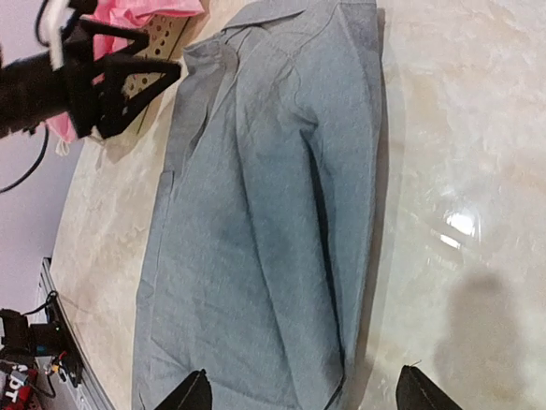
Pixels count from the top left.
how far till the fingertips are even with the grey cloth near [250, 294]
11.7 cm in the pointing direction.
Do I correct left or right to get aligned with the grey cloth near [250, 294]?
Looks like left.
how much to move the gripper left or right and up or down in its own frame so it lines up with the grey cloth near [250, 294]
Move 3.6 cm left and 5.1 cm down.
